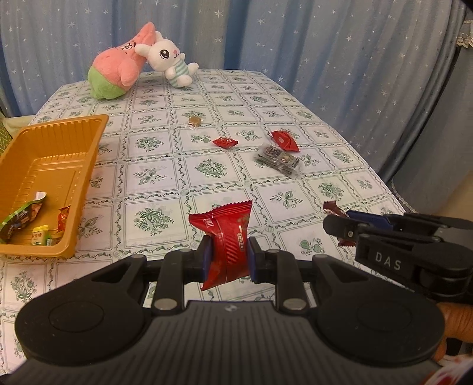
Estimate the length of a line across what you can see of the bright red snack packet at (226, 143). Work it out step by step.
Actual span ~ 4.3 cm
Edge pixels: (213, 140), (235, 145)
Span in the image = sqrt((235 - 213)**2 + (145 - 140)**2) = 23 px
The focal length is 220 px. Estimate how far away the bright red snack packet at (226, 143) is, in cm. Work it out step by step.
Distance = focal length * actual span / span in the image = 220 * 4.3 / 23 = 41.1 cm
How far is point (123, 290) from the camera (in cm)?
6.3
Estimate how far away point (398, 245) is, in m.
0.11
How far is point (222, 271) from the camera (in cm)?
14.6
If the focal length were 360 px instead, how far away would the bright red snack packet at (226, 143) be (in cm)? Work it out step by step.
Distance = focal length * actual span / span in the image = 360 * 4.3 / 23 = 67.3 cm
